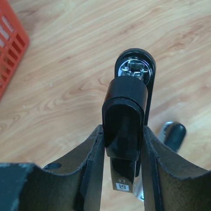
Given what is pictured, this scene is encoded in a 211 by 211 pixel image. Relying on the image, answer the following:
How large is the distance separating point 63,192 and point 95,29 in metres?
0.386

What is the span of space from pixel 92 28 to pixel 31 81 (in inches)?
6.34

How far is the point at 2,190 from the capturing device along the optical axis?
0.108 ft

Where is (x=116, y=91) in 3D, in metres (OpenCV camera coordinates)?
(0.007, -0.009, 0.119)

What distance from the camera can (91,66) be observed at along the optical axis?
0.382 m

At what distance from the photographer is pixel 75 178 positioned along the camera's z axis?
0.165ft

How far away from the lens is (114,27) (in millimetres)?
391

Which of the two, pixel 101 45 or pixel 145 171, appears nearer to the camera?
pixel 145 171

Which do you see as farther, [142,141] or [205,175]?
[142,141]

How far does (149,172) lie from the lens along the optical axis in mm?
90

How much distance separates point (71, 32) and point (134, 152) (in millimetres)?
331

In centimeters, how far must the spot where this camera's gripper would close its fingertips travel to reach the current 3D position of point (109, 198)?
24.7

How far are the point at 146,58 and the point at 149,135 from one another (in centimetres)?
7.4

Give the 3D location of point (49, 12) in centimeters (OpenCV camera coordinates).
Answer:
(-11.4, -19.2, 40.4)

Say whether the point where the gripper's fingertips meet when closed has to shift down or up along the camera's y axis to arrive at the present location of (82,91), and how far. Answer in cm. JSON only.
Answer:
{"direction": "up", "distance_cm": 4.6}

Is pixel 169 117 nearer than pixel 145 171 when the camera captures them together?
No

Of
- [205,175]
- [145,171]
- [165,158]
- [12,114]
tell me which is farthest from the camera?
[12,114]

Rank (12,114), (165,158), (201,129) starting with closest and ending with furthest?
(165,158) → (201,129) → (12,114)

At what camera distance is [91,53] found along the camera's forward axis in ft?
1.266

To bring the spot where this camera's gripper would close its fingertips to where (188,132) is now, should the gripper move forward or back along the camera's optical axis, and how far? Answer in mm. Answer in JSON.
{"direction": "forward", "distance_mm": 203}

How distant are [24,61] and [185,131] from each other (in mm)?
330

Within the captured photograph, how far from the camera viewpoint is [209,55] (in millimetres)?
371

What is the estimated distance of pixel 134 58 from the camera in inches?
6.27

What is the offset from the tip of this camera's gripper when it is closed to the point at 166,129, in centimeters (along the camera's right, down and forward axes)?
(10.0, 2.6, 19.9)

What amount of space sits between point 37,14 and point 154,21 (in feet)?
0.795

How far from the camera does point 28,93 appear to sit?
0.381 m

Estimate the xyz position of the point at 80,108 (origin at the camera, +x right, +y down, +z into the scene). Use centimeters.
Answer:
(-4.7, 0.6, 37.1)
